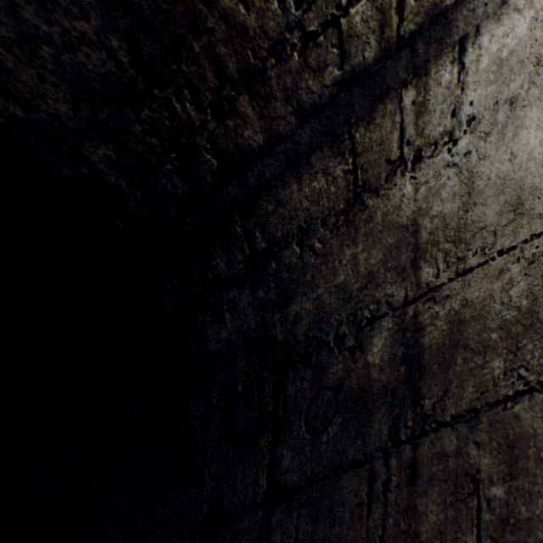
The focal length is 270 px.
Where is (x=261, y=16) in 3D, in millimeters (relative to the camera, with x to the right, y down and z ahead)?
(-16, -416, 443)

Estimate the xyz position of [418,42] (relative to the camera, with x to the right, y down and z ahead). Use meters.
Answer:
(0.26, -0.41, 0.49)

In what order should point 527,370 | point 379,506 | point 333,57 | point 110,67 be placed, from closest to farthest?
point 110,67, point 333,57, point 527,370, point 379,506

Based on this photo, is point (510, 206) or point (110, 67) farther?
point (510, 206)

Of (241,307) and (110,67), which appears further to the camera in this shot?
(241,307)

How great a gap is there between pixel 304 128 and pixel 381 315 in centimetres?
47

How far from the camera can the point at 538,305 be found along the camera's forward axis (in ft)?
1.92

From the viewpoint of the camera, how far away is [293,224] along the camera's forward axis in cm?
65

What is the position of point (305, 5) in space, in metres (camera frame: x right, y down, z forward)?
(0.05, -0.43, 0.44)

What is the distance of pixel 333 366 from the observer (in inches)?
28.0

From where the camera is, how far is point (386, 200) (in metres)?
0.63

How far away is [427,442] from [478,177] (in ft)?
1.97

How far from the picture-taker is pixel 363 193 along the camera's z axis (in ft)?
2.05

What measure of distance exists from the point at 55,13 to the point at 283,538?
44.3 inches

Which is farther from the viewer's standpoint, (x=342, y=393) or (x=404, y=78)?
(x=342, y=393)

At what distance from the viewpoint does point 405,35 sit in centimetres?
49

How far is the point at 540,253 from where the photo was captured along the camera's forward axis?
589 millimetres

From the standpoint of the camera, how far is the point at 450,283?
2.09ft

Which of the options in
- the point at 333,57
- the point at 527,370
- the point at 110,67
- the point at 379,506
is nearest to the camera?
the point at 110,67

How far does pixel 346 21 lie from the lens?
0.47 meters

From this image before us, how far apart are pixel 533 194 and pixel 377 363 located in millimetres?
508

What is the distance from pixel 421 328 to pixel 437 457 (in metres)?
0.28

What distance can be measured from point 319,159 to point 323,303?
349mm
